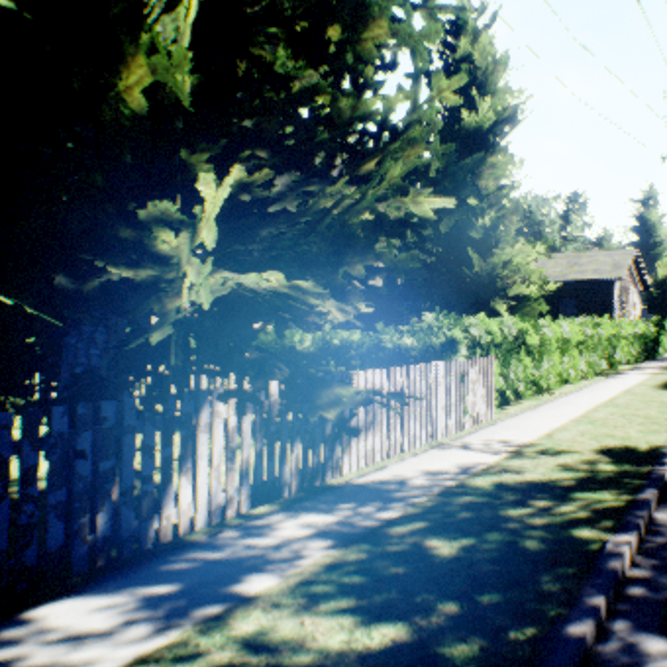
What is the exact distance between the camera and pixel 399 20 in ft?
19.6

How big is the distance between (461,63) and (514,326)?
2330cm

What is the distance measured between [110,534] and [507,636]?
125 inches

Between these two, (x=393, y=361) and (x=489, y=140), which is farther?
(x=489, y=140)

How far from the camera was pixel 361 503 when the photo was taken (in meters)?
6.51

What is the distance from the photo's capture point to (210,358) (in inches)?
205

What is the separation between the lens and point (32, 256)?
14.7 ft

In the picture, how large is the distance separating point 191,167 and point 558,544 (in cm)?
407

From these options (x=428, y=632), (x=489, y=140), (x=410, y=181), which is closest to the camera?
(x=428, y=632)

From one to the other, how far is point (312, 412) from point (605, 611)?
8.06ft

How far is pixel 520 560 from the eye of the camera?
4.70 m

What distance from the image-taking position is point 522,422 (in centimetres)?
1137

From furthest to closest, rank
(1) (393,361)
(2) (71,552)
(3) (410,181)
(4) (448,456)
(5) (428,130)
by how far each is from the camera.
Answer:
(1) (393,361)
(4) (448,456)
(3) (410,181)
(5) (428,130)
(2) (71,552)

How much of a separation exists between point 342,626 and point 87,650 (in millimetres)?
1378

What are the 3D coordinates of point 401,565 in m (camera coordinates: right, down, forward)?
(0.53, 1.69, 4.75)

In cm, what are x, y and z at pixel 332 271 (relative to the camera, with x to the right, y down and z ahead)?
(2, -46, 451)

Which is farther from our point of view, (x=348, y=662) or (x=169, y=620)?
(x=169, y=620)

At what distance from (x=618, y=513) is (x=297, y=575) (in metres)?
3.07

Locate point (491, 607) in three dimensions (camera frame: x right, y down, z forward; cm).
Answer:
(101, 169, 396)

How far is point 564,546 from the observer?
4921 millimetres

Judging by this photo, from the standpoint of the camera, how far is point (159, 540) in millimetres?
5736

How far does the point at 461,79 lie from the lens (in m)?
5.29

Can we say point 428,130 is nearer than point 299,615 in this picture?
No
